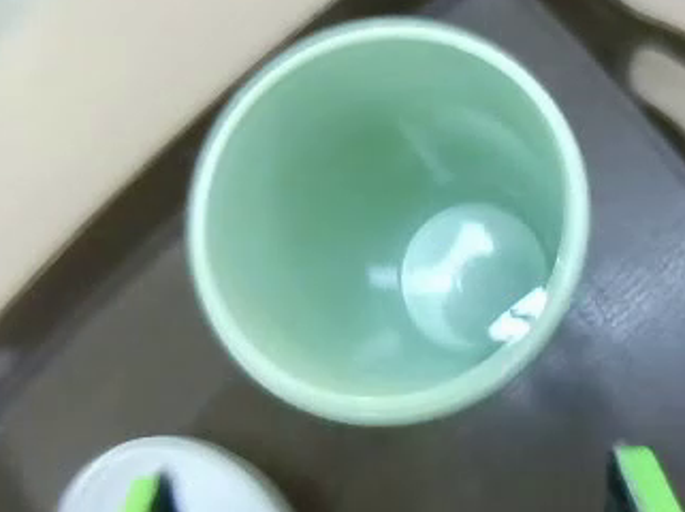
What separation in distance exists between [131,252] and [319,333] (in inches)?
7.15

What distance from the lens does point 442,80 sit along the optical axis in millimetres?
188

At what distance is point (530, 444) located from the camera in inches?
11.86

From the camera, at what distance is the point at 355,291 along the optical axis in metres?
0.268

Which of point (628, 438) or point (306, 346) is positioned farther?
point (628, 438)

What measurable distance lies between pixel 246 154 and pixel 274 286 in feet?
0.121

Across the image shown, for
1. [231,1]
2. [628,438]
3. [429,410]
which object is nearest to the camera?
[429,410]

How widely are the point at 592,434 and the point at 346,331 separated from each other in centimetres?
12.2

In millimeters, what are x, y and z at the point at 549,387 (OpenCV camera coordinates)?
(83, 53, 301)

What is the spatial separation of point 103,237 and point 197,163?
0.058 m

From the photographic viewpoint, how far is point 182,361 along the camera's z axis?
1.161 ft

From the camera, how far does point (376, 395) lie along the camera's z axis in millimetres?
164

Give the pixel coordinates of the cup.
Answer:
[389, 220]

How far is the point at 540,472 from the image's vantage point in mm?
299

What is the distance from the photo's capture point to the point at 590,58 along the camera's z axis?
0.310 metres

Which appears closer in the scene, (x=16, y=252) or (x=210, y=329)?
(x=210, y=329)

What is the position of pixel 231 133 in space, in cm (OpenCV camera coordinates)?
(-2.6, -2.8, 17.6)

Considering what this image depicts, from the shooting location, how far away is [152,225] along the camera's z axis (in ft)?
1.183
